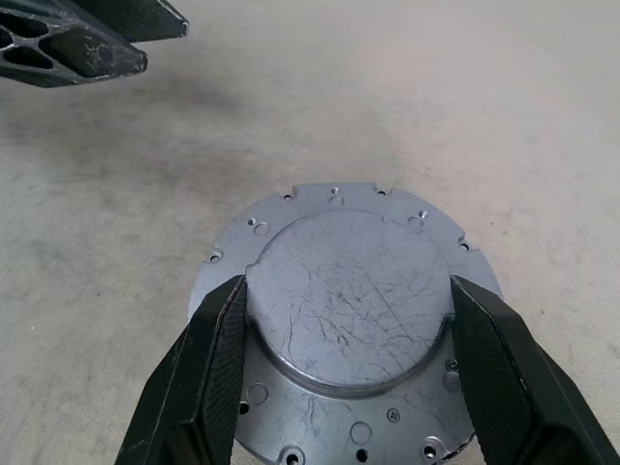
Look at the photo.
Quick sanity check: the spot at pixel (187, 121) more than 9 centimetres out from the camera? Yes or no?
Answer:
yes
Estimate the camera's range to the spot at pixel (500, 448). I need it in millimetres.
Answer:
71 millimetres.
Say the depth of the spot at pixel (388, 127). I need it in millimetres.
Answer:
I'd say 212 millimetres.
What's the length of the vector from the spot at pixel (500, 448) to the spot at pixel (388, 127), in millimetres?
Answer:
172 millimetres
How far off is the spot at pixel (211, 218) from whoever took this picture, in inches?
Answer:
6.7 inches.
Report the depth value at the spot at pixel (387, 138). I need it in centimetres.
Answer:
About 20.7 centimetres from the camera.
